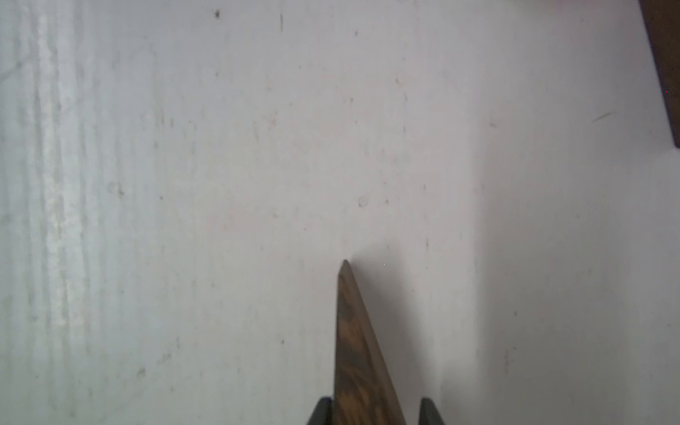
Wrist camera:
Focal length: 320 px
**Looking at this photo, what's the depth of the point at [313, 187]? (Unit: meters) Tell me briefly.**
About 0.11 m.

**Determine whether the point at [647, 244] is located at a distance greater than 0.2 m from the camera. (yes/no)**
No.

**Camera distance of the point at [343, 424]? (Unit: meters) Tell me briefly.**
0.07 m, roughly.

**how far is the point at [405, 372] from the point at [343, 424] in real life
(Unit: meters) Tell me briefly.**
Around 0.04 m.

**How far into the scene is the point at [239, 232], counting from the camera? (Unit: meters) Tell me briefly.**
Roughly 0.10 m from the viewpoint.

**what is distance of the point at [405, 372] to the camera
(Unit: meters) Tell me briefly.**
It's about 0.11 m away.

